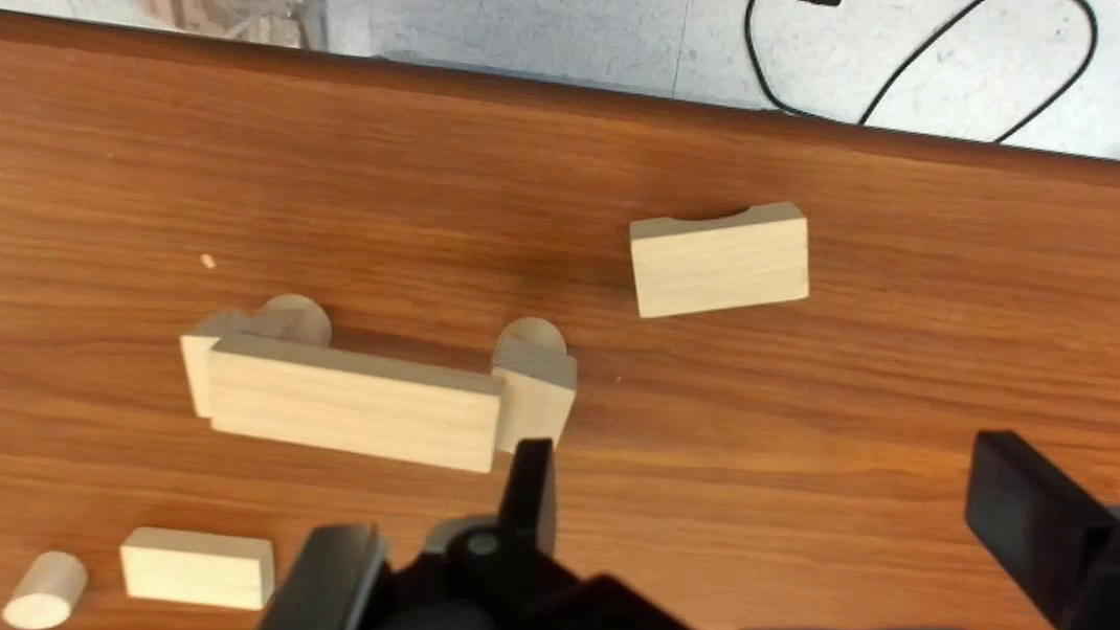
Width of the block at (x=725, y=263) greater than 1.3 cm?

Yes

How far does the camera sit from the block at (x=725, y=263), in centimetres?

27.8 cm

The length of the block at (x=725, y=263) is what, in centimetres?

6.3 cm

